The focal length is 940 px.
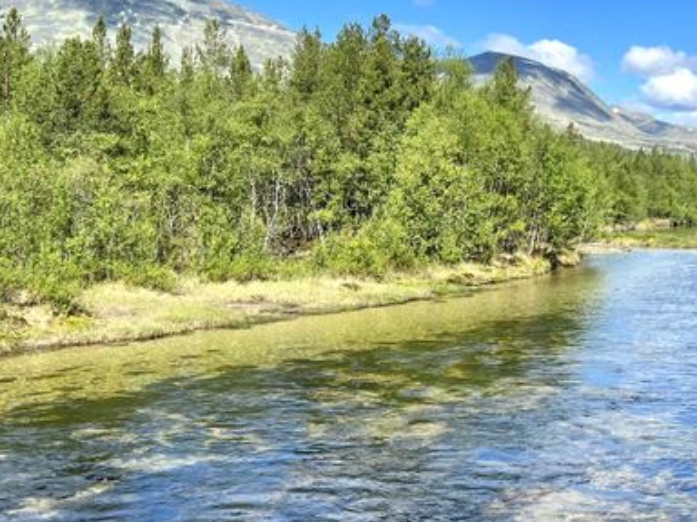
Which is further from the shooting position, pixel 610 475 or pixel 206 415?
pixel 206 415

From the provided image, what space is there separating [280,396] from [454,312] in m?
27.5

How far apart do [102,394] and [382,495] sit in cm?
1675

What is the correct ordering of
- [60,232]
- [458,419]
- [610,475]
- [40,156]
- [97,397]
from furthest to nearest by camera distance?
1. [40,156]
2. [60,232]
3. [97,397]
4. [458,419]
5. [610,475]

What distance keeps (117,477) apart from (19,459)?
11.7 ft

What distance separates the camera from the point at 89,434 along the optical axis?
30.0 metres

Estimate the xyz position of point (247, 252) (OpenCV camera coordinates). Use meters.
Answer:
(-7.23, -0.55, 73.06)

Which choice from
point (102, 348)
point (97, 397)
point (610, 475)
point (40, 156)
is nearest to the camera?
point (610, 475)

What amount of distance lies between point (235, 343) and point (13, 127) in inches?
1470

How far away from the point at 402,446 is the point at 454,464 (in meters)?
2.54

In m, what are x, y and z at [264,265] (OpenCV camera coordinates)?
(-5.79, 0.39, 69.99)

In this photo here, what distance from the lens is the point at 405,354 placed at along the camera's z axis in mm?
43762

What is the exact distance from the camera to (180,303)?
191 feet

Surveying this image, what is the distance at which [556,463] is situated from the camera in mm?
24334

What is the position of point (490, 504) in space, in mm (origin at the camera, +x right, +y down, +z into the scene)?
(3289, 5632, 21251)

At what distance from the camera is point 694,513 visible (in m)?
19.4

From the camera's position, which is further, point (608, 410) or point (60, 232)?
point (60, 232)

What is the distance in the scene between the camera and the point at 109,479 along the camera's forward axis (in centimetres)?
2505

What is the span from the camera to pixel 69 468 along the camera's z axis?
2628 centimetres

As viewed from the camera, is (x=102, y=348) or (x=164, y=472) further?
(x=102, y=348)

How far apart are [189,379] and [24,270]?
60.8ft

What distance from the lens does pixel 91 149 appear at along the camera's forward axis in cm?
7797

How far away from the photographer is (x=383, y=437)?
2806cm
